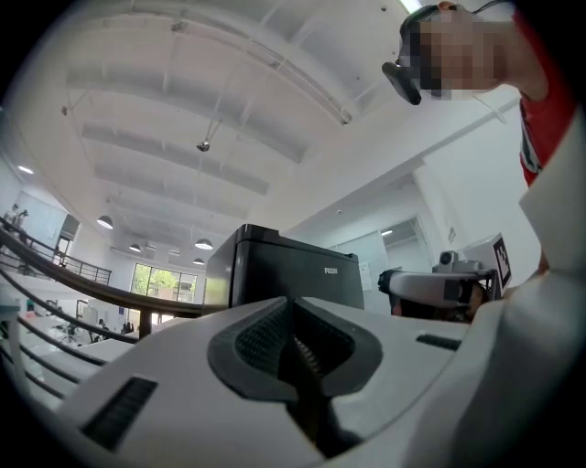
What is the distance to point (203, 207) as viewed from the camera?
3993 millimetres

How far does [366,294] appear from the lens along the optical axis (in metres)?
2.92

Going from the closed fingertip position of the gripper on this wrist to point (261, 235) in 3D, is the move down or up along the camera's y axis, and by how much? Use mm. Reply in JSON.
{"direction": "up", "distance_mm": 48}

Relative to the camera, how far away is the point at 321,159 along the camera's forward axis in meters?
2.15

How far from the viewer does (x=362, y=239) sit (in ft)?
11.11

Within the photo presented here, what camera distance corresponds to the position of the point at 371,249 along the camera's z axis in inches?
123.08

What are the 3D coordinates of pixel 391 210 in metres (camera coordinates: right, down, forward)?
(2.366, -0.520, 2.883)

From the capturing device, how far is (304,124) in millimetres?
2089

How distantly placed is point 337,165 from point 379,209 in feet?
6.70

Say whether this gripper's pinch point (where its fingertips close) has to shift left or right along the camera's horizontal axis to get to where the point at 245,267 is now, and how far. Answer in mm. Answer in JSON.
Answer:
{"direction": "left", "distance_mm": 76}

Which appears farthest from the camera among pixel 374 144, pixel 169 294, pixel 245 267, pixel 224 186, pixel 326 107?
pixel 169 294

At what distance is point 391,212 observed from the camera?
2.88m

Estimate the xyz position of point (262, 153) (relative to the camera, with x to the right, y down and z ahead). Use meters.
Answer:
(-0.652, -1.710, 2.698)

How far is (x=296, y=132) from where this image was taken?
7.325 feet

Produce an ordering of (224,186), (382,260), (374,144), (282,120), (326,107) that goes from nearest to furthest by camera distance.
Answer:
(374,144) < (326,107) < (282,120) < (382,260) < (224,186)

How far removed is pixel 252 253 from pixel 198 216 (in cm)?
536.7

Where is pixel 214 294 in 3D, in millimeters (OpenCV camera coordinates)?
(-181, 146, 281)

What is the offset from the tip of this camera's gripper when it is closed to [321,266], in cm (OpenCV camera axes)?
(5.6, 2.2, 18.7)

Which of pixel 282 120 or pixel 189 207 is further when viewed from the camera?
pixel 189 207

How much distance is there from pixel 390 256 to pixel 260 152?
13.849 feet

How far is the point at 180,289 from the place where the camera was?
5376 millimetres

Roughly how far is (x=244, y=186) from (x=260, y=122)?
69.64 inches

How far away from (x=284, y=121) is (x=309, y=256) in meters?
2.67

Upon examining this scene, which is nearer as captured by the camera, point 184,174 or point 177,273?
point 184,174

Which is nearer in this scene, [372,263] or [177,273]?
[372,263]

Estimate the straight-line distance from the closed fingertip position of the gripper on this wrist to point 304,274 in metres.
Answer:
0.15

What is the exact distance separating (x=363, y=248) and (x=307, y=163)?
245.5cm
